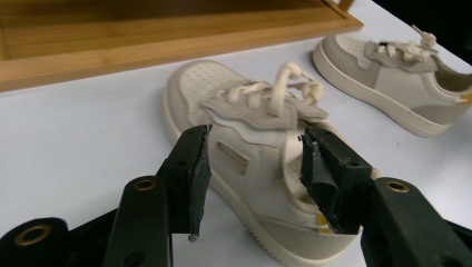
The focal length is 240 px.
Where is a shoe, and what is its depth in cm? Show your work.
Location: (394, 75)
Edge pixels: (340, 34), (466, 110)
Size in pixels = sqrt((466 - 340)^2 + (110 - 34)^2) = 147 px
True size: about 14.3 cm
Distance = focal length * true size / size in pixels = 240 * 14.3 / 147 = 23.3 cm
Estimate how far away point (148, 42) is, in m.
0.23
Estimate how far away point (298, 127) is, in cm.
11.9
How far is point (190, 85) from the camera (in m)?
0.17
